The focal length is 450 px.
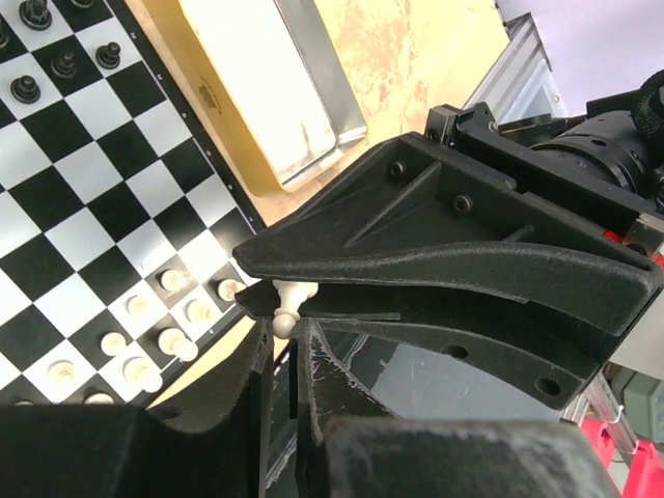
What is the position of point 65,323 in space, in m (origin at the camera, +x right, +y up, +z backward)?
(-0.176, -0.049, -0.285)

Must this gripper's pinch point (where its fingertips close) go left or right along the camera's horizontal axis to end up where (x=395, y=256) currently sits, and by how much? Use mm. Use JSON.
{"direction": "right", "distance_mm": 34}

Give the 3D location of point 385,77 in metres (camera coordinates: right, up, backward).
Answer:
(0.058, 0.190, -0.496)

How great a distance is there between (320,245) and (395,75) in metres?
0.42

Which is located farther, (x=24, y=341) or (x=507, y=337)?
(x=24, y=341)

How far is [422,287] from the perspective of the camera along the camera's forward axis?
0.17m

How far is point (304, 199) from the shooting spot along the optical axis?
1.406 ft

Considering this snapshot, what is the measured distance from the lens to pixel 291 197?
1.371 feet

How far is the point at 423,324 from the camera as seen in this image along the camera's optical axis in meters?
0.16

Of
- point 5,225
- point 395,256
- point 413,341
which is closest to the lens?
point 395,256

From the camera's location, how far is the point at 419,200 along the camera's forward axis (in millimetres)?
161

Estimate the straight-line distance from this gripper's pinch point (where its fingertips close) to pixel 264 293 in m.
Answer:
0.02

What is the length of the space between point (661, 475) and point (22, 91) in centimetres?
108.2

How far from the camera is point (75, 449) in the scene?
0.03 m

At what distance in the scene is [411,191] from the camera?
0.16 meters

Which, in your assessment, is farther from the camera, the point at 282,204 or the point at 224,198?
the point at 282,204

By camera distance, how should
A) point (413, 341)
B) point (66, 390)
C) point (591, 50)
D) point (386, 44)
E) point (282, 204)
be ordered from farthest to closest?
point (591, 50), point (386, 44), point (282, 204), point (66, 390), point (413, 341)

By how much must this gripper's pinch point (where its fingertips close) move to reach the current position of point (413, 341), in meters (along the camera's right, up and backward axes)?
(0.044, -0.008, -0.019)

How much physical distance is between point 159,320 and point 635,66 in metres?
0.72

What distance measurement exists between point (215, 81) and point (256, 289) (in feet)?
0.73

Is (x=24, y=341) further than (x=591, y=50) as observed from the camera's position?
No

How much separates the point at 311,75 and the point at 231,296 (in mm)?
221

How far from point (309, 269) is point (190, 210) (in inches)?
8.90

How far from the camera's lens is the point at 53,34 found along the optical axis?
0.28 metres

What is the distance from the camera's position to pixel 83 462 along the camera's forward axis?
0.03 meters

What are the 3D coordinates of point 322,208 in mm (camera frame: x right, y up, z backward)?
(-4, 15, -163)

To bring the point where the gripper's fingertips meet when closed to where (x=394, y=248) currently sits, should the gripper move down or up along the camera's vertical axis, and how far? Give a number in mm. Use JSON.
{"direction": "up", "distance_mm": 27}
